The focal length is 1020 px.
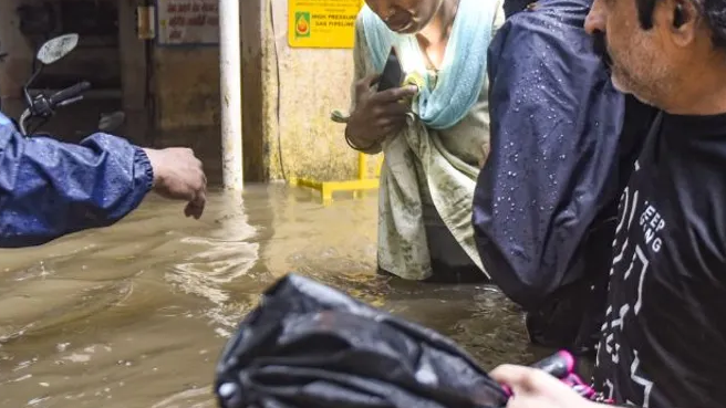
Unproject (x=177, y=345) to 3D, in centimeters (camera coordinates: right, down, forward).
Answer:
(-60, 46, 345)

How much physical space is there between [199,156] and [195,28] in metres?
2.68

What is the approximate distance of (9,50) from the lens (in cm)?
1857

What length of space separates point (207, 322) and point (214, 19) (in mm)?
8121

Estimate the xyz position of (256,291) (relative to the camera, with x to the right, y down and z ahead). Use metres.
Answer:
(-0.42, 0.34, 4.14)

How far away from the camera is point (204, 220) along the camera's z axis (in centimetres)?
569

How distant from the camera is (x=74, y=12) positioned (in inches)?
755

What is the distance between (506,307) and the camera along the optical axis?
3.67 m

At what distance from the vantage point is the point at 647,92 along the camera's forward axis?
1671 mm

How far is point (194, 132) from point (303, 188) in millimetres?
4965

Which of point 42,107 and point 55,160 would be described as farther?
point 42,107

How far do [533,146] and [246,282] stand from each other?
240 cm

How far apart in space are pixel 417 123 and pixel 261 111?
145 inches

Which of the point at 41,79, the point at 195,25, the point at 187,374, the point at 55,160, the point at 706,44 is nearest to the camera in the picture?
the point at 706,44

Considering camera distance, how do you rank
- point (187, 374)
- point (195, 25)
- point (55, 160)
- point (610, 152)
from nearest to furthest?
1. point (610, 152)
2. point (55, 160)
3. point (187, 374)
4. point (195, 25)

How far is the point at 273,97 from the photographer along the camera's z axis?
22.9 feet

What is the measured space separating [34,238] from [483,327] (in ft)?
4.88

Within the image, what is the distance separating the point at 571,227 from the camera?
6.83 feet

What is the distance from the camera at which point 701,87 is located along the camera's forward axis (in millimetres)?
1622

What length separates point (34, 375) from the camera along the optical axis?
125 inches

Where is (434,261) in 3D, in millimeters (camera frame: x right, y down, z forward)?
(267, 213, 3824)

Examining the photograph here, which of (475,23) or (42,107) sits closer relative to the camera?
(475,23)
